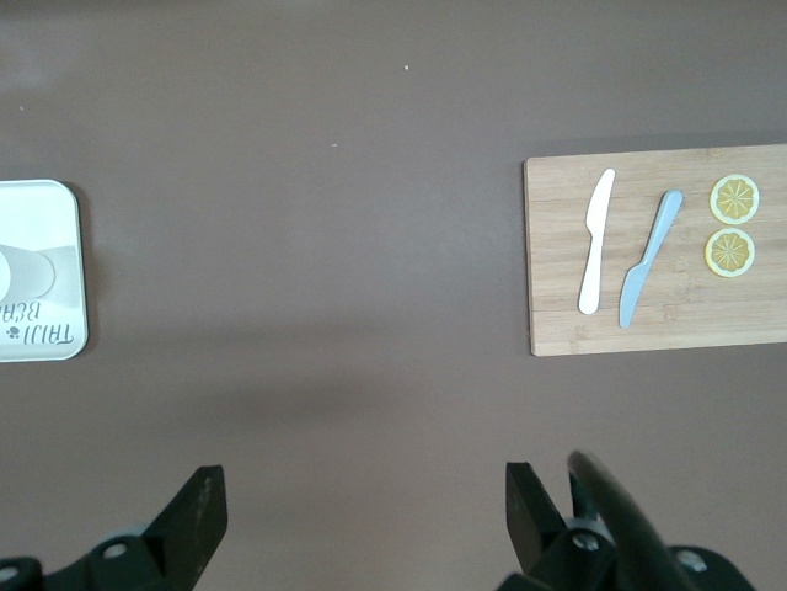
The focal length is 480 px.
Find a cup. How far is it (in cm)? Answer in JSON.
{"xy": [26, 270], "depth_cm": 53.3}
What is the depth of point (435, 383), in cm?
59.1
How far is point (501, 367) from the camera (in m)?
0.589
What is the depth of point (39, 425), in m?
0.598
